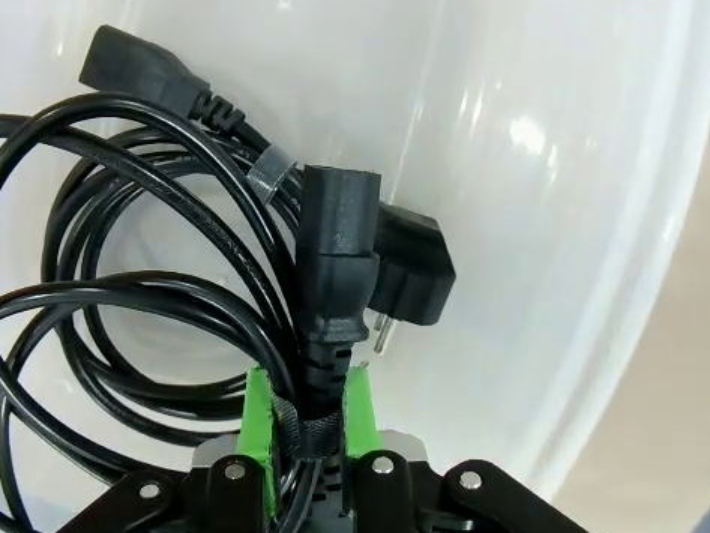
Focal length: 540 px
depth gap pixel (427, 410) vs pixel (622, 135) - 12.8 cm
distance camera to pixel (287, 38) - 19.3 cm
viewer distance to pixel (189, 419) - 21.4 cm
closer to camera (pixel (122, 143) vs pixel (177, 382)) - pixel (122, 143)
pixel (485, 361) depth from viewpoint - 26.2 cm
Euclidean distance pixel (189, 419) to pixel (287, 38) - 15.8 cm
